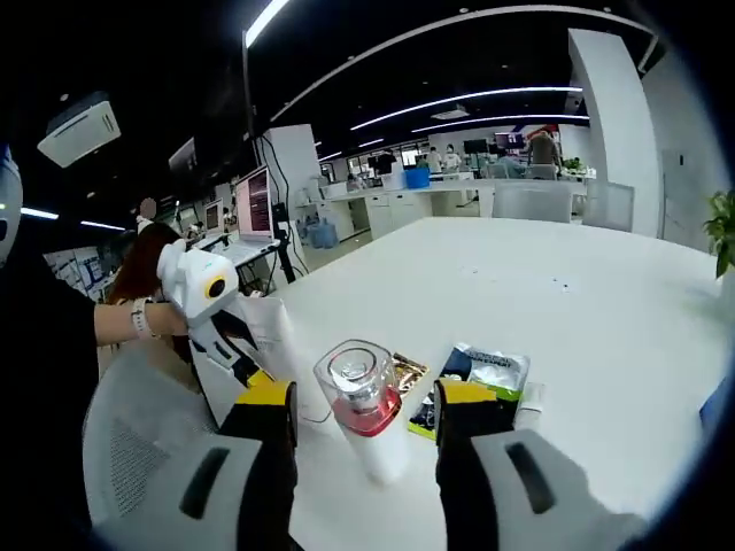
the sachets at column 484, row 372 depth value (millimetres)	272
estimated depth of the white table at column 551, row 310 (millimetres)	336
camera-nearest of the red-collared bottle at column 365, row 413 and the spot at column 351, row 312	red-collared bottle at column 365, row 413
